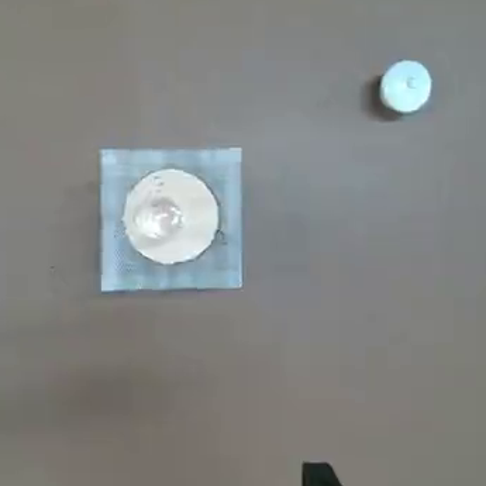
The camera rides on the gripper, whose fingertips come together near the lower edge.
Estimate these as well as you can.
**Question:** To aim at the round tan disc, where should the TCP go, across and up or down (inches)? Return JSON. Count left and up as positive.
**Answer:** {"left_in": -0.1, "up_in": 2.7}

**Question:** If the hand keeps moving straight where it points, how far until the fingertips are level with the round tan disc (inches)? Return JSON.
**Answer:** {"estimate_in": 13.2}

